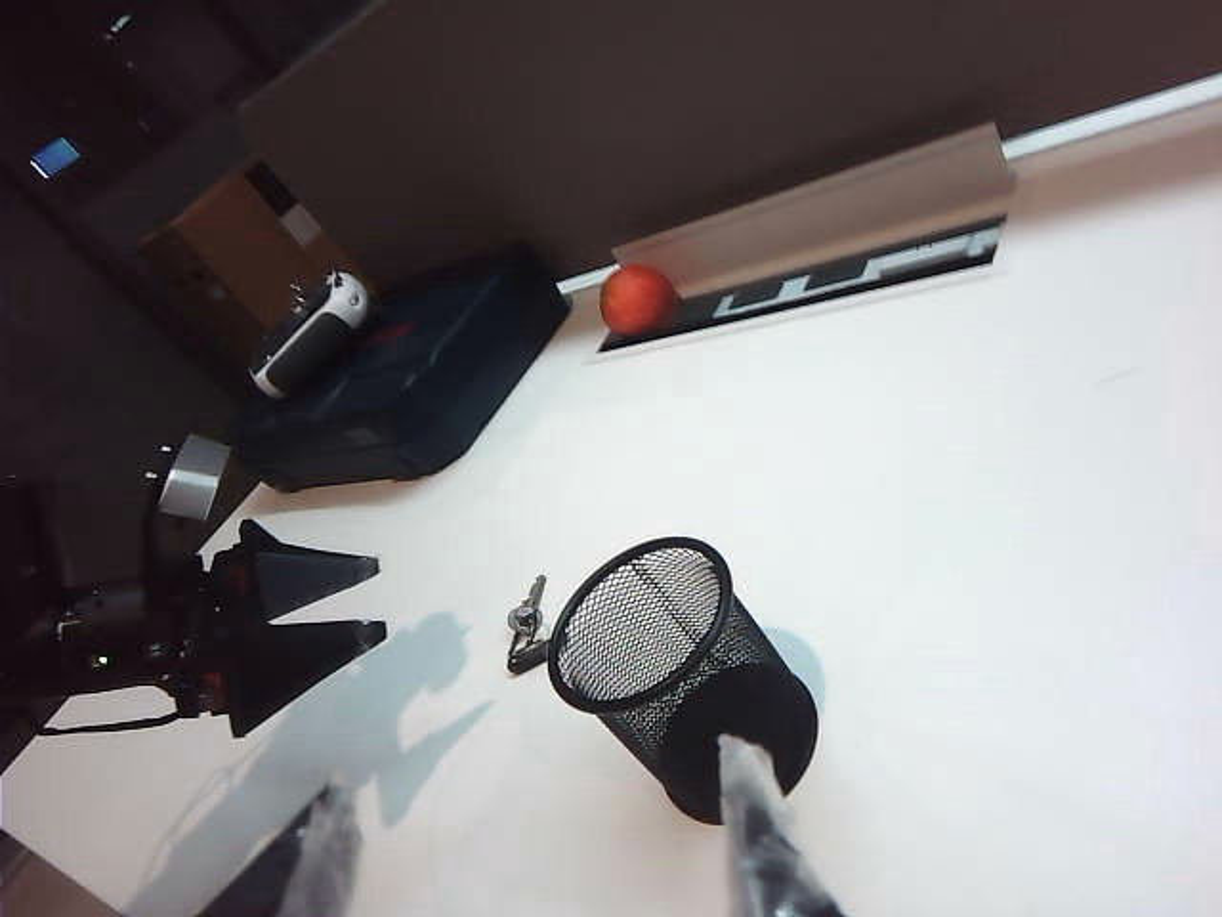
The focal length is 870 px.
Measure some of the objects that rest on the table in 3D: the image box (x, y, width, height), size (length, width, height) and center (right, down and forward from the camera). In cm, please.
- black mesh pen holder: [548, 537, 269, 286]; [8.7, 8.1, 9.7]; [3.7, 10.3, 39.6] cm

